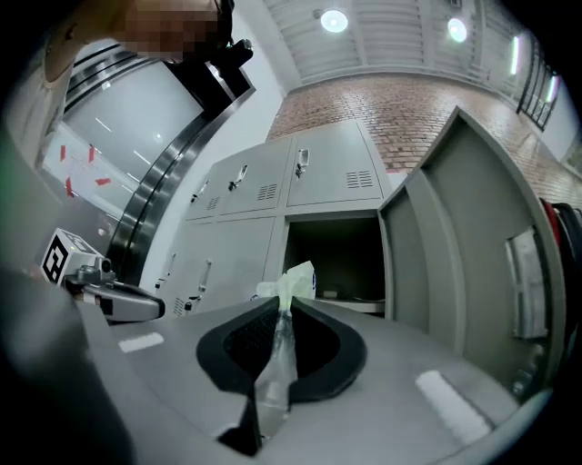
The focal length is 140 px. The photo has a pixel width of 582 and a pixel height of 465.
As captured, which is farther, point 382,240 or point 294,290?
point 382,240

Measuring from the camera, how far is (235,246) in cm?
40.2

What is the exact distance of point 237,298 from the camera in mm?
323

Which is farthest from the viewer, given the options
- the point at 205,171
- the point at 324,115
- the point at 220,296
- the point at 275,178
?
the point at 324,115

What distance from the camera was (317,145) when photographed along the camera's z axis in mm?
472

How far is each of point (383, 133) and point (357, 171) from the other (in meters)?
1.044

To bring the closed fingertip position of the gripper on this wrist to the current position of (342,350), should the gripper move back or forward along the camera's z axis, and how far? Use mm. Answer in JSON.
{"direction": "back", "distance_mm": 66}

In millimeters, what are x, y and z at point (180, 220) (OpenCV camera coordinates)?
(-597, -57, 625)

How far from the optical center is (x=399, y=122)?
2.927ft

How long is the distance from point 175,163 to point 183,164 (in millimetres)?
173

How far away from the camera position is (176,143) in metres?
0.716

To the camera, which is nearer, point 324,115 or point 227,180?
point 227,180

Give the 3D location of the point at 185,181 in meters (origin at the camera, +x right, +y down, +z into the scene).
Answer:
(-0.604, -0.286, 0.652)

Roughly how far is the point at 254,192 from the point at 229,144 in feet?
2.722

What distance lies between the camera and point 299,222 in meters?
0.386

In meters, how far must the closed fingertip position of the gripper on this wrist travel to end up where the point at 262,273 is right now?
0.241

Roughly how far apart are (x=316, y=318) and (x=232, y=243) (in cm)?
39.7

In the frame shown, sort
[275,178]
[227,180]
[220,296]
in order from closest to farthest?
[220,296] → [275,178] → [227,180]

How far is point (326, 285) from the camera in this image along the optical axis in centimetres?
54.4

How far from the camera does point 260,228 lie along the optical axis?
0.397 metres

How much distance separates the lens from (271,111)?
1662 millimetres

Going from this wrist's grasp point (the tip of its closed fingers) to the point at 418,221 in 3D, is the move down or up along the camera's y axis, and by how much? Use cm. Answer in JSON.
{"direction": "up", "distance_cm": 6.8}

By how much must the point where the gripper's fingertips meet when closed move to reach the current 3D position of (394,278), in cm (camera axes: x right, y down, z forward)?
(20.6, 3.9, 11.5)

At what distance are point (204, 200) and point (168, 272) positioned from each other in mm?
382

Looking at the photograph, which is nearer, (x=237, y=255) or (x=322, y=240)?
(x=237, y=255)

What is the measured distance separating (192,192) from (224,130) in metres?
0.617

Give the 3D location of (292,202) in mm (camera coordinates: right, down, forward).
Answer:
(4, -81, 395)
